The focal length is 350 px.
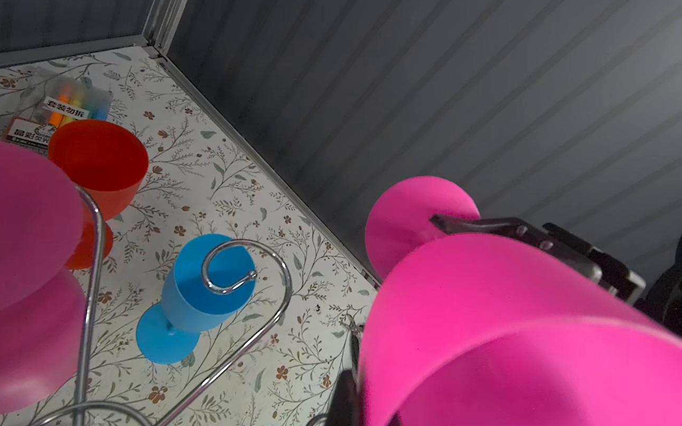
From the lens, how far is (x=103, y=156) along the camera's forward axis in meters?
0.41

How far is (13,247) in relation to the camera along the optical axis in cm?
15.1

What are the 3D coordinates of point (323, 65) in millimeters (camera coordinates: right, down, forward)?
(-29, -255, 636)

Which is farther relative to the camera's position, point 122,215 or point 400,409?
point 122,215

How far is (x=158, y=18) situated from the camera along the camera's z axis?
0.71 meters

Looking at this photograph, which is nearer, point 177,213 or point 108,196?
point 108,196

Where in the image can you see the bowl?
(536, 363)

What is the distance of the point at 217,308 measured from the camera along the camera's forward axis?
35.8 cm

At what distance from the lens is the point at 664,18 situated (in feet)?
1.37

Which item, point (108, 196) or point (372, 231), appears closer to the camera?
point (372, 231)

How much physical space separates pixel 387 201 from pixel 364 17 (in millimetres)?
451

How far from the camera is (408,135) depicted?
2.078 feet

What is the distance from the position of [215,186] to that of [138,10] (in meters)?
0.36

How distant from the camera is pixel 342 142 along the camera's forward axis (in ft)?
2.29

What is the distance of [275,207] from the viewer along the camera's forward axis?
0.69 metres

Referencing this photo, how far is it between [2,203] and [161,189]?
17.23 inches

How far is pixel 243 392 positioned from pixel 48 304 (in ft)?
1.11

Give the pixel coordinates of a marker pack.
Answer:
[72, 111]

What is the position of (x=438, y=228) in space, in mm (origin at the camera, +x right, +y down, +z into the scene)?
(59, 8, 211)
